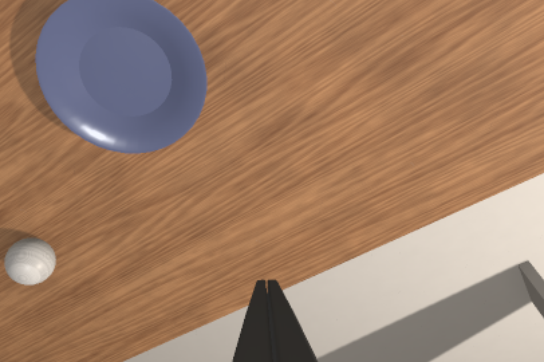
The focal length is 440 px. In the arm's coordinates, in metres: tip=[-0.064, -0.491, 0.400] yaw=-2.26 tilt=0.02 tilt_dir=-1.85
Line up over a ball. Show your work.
Ball: pixel (30, 262)
Where the gripper would land: (237, 29)
Gap right in the image ≈ -0.245 m
Gap up in the image ≈ -0.238 m
Image right, in the arm's axes = (cos(yaw), sin(yaw)) = (cos(-2.26), sin(-2.26)) = (-0.636, -0.772)
Image up, in the arm's axes = (-sin(yaw), cos(yaw)) = (0.772, -0.636)
Move = gap right · image right + gap up · image up = -0.245 · (-0.636, -0.772) + (-0.238) · (0.772, -0.636) = (-0.028, 0.341) m
New position = tip + move = (-0.064, -0.491) + (-0.028, 0.341) = (-0.092, -0.150) m
Distance to move = √((-0.028)² + 0.341²) = 0.342 m
Lined up already (within 0.02 m)? 0.342 ≥ 0.02, so no
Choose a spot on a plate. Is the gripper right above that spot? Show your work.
Plate: pixel (121, 71)
Where the gripper would land: (237, 29)
Gap right in the image ≈ -0.111 m
Gap up in the image ≈ -0.034 m
Image right, in the arm's axes = (cos(yaw), sin(yaw)) = (cos(-2.26), sin(-2.26)) = (-0.636, -0.772)
Image up, in the arm's axes = (-sin(yaw), cos(yaw)) = (0.772, -0.636)
Move = gap right · image right + gap up · image up = -0.111 · (-0.636, -0.772) + (-0.034) · (0.772, -0.636) = (0.044, 0.107) m
New position = tip + move = (-0.064, -0.491) + (0.044, 0.107) = (-0.020, -0.384) m
Distance to move = √(0.044² + 0.107²) = 0.116 m
Lined up (within 0.02 m)? 0.116 ≥ 0.02, so no
